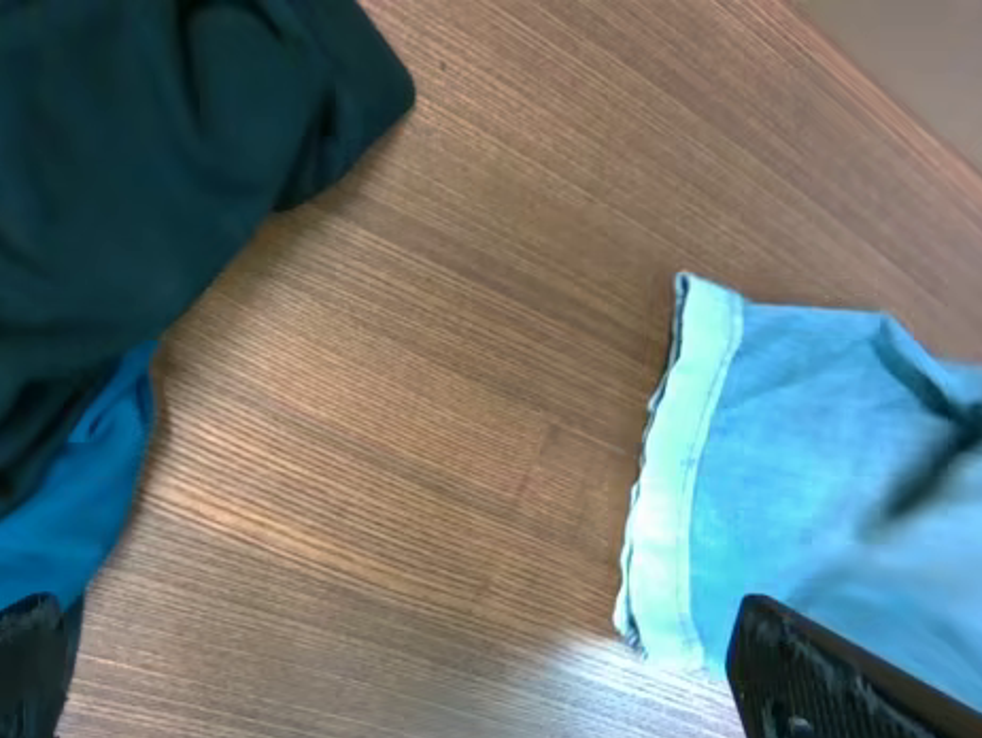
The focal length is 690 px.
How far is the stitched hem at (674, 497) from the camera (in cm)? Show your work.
True span ≈ 19.1 cm
Edge pixels: (655, 663), (700, 278)
Apparent span = √((700 - 655)² + (663 - 278)²) = 388 px
Depth = focal length × true span / apparent span = 690 × 19.1 / 388 = 34.0 cm
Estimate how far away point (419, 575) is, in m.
0.29
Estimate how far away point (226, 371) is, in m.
0.27
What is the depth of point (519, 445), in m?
0.32
